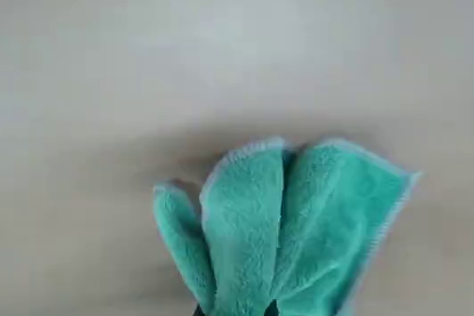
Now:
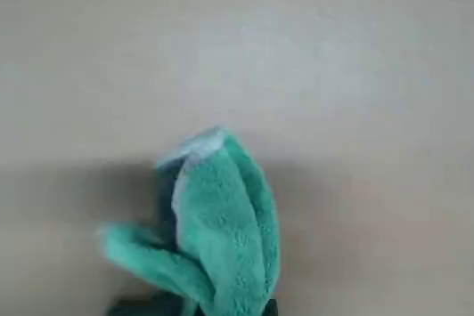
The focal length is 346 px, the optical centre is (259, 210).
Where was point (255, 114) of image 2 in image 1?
out of view
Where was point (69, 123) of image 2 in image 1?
out of view
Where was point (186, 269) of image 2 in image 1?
moved
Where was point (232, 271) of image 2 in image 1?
moved
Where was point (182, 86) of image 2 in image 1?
out of view
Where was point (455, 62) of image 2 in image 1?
out of view
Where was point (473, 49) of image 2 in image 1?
out of view
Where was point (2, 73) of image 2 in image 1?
out of view
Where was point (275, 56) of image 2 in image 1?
out of view
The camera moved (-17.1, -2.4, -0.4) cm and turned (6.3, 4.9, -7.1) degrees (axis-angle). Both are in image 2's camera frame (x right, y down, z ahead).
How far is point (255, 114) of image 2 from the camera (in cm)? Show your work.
Same point in image 1: out of view, so can't triangulate
Estimated depth ≈ 17.7 cm
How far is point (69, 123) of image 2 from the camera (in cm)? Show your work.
Same point in image 1: out of view, so can't triangulate
Estimated depth ≈ 16.9 cm
